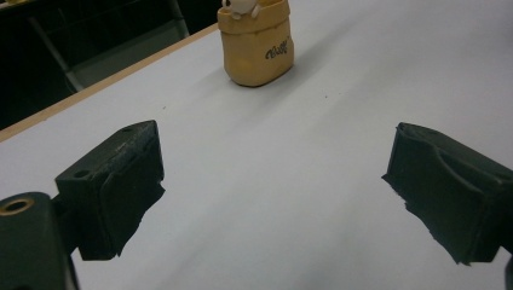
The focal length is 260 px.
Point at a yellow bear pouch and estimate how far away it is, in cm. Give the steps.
Location: (255, 35)
Opposite edges: (224, 48), (291, 38)
Size in the image = sqrt((291 - 224)**2 + (48 - 38)**2) = 68 px
Physical size ~ 7.4 cm
Depth = focal length * physical size / size in the image = 260 * 7.4 / 68 = 28.3 cm
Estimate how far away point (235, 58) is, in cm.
28.2
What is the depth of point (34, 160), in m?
0.268
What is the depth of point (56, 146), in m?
0.282
